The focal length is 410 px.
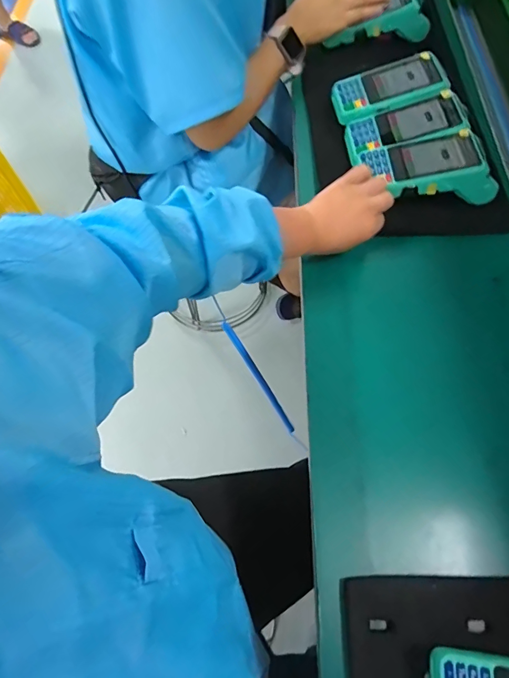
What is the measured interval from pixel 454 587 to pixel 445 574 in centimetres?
1.2

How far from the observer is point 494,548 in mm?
391

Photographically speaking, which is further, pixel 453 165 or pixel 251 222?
pixel 453 165

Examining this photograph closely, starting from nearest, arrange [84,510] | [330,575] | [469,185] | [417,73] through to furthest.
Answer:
1. [84,510]
2. [330,575]
3. [469,185]
4. [417,73]

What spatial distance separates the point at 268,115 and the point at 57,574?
0.761 metres

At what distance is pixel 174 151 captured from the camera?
65.3 cm

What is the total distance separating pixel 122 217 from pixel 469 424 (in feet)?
1.366

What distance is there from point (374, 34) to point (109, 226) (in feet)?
2.057

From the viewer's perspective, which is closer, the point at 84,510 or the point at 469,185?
the point at 84,510

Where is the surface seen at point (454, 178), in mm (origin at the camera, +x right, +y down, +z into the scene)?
(243, -195, 496)

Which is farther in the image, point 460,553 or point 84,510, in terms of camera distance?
point 460,553

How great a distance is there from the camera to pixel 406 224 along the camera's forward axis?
21.07 inches

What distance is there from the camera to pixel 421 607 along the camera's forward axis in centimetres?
35.9

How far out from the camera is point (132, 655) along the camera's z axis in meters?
0.188

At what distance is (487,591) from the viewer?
369 mm

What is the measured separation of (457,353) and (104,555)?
16.96 inches

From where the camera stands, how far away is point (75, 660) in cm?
16.5

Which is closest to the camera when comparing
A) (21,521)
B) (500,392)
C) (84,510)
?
(21,521)

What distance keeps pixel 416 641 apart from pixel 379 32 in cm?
83.6

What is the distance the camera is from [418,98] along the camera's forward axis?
0.562m

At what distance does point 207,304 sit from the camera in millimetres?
1295

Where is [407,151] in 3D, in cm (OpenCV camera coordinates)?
(19.8, -24.3, 52.8)

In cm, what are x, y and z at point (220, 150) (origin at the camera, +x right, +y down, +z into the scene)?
(-5.6, -30.7, 66.5)
